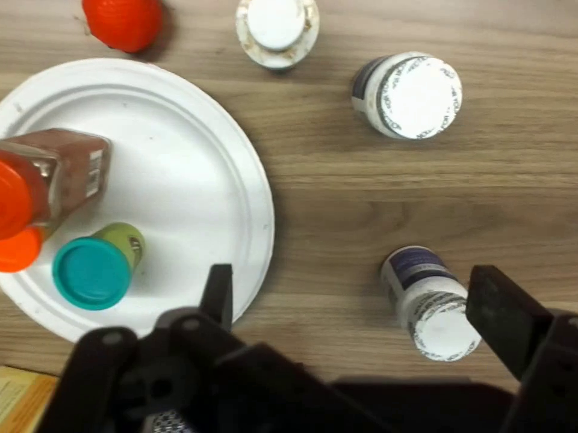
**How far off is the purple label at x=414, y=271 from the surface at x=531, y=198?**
About 0.106 metres apart.

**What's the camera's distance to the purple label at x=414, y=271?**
Estimated at 0.294 metres.

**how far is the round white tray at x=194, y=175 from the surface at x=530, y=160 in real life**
It's about 0.234 metres.

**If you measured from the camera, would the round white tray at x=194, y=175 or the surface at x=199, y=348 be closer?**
The surface at x=199, y=348 sits closer.

